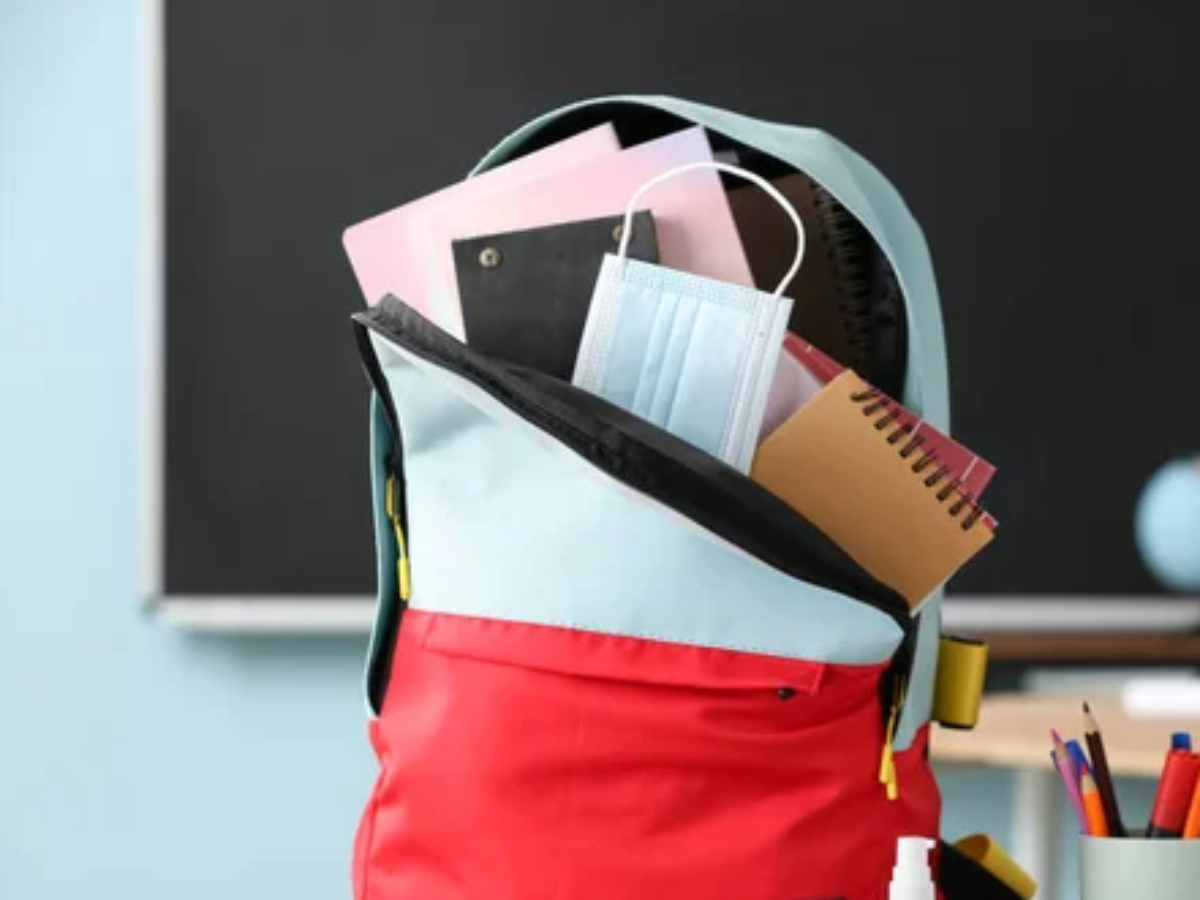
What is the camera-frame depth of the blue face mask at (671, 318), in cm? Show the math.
Edge pixels: (729, 164), (659, 428)
Physical size across the line of sight ≈ 12.5 cm
Size in the image = √((729 − 659)² + (428 − 164)²) = 273 px
Focal length ≈ 3890 px
Depth = focal length × physical size ÷ size in the image = 3890 × 12.5 ÷ 273 = 178.1 cm
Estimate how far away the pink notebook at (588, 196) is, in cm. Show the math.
Edge pixels: (416, 307), (745, 253)
Physical size across the line of sight ≈ 15.7 cm
Size in the image = √((745 − 416)² + (307 − 253)²) = 333 px
Depth = focal length × physical size ÷ size in the image = 3890 × 15.7 ÷ 333 = 183.4 cm
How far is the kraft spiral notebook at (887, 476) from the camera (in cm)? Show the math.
Edge pixels: (789, 416), (967, 562)
Physical size across the line of sight ≈ 10.5 cm
Size in the image = √((967 − 789)² + (562 − 416)²) = 230 px
Depth = focal length × physical size ÷ size in the image = 3890 × 10.5 ÷ 230 = 177.6 cm
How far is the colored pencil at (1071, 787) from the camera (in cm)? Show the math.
Edge pixels: (1050, 732), (1088, 831)
Physical size across the line of sight ≈ 5.0 cm
Size in the image = √((1088 − 1050)² + (831 − 732)²) = 106 px
Depth = focal length × physical size ÷ size in the image = 3890 × 5.0 ÷ 106 = 183.5 cm
